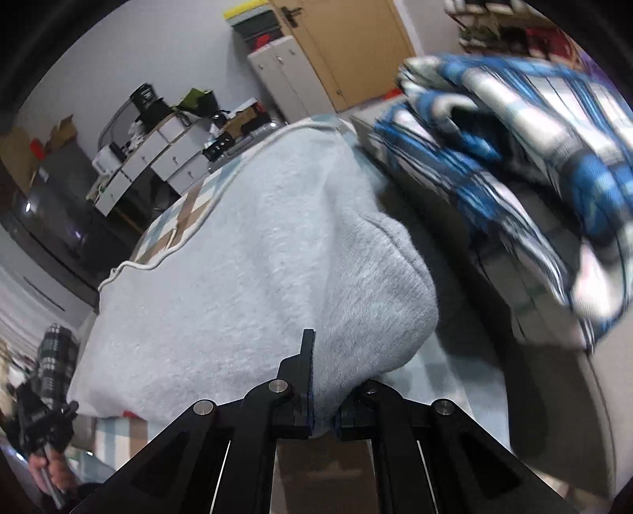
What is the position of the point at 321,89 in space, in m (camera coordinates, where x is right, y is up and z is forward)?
(-0.023, 0.969, 1.019)

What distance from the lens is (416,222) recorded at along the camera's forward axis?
17.8 centimetres

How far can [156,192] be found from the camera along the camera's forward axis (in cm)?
136.4

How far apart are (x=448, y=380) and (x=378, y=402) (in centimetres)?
7.1

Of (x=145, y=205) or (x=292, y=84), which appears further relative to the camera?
(x=145, y=205)

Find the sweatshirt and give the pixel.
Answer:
(245, 276)

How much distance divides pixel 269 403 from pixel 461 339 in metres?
0.11

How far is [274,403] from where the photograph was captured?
6.5cm

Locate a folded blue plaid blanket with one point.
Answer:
(514, 157)

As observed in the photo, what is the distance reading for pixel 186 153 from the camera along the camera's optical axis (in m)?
1.10

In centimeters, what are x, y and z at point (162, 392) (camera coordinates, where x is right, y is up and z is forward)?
(-14.1, -10.3, 15.5)

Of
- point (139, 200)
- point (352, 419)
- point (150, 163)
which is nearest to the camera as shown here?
point (352, 419)

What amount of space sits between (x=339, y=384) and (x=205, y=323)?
151 mm

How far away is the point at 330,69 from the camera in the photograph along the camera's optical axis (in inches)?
48.87

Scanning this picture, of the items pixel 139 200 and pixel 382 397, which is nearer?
pixel 382 397

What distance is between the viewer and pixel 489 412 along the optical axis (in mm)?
91

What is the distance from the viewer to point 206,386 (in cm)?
14.6

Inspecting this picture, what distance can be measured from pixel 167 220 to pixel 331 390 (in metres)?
0.62

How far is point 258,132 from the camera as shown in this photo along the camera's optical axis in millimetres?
982
